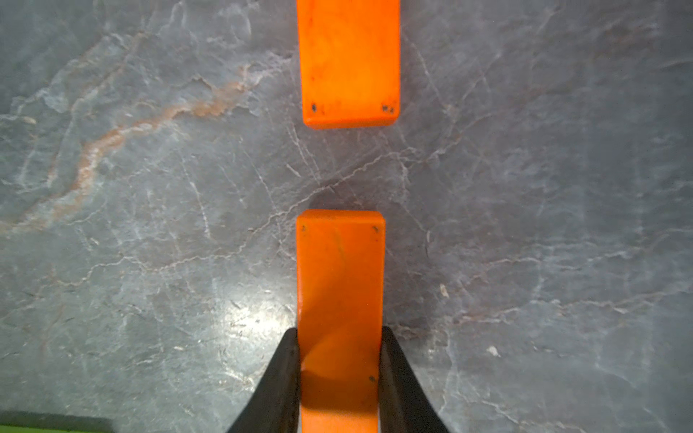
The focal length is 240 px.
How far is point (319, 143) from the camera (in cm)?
9.2
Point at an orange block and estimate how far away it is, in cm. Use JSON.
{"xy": [347, 32], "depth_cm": 7.0}
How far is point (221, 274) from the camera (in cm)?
10.5
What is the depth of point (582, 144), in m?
0.084
